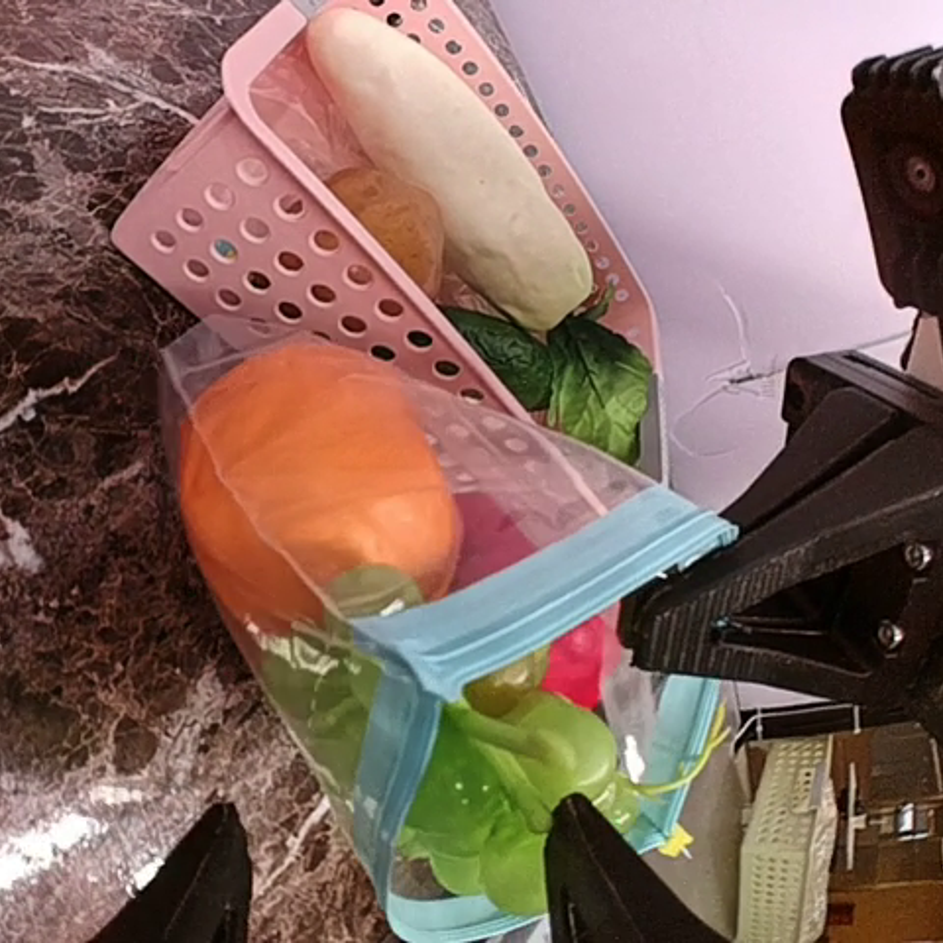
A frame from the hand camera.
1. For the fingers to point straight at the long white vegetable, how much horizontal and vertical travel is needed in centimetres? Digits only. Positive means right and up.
[+1.5, +11.7]
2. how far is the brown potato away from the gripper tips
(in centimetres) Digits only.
20.5
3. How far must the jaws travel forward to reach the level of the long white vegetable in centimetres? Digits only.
25.1
